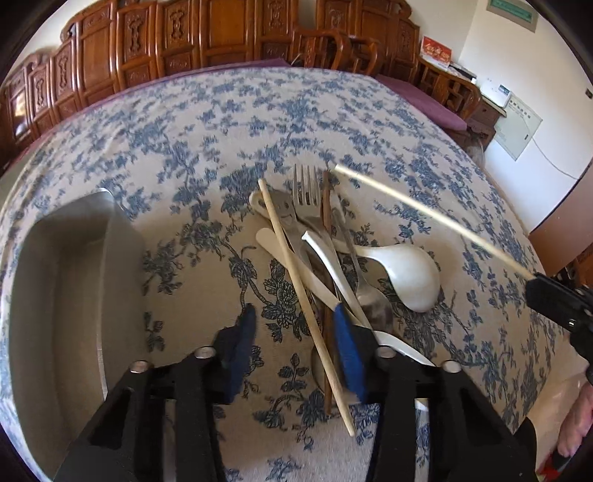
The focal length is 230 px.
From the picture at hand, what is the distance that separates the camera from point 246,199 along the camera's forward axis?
0.19 m

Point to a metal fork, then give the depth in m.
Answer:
(306,197), 0.201 m

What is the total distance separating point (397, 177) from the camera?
238 mm

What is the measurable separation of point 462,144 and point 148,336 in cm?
136.2

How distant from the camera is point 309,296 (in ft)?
0.49

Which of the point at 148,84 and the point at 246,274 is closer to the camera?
the point at 246,274

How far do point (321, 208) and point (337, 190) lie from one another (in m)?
0.03

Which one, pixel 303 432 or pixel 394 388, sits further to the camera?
pixel 303 432

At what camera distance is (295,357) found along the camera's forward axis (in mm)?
132

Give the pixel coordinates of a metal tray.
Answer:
(67, 297)

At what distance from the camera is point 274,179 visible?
0.21 m

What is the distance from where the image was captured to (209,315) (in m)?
0.14

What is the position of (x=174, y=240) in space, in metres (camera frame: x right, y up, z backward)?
(-0.097, 0.009, -0.163)

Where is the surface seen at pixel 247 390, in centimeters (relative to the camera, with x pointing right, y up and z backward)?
(-2.9, -8.3, -11.7)

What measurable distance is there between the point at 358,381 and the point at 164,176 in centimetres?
24.0

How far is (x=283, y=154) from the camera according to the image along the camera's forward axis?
23.2 cm

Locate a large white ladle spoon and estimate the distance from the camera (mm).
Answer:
[404, 271], 148 mm

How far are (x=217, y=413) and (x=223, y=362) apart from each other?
0.07m

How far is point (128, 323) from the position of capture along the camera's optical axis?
103 millimetres

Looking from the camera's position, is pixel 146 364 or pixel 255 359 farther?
pixel 255 359

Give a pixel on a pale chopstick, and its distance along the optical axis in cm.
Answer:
(304, 297), 13.7 cm
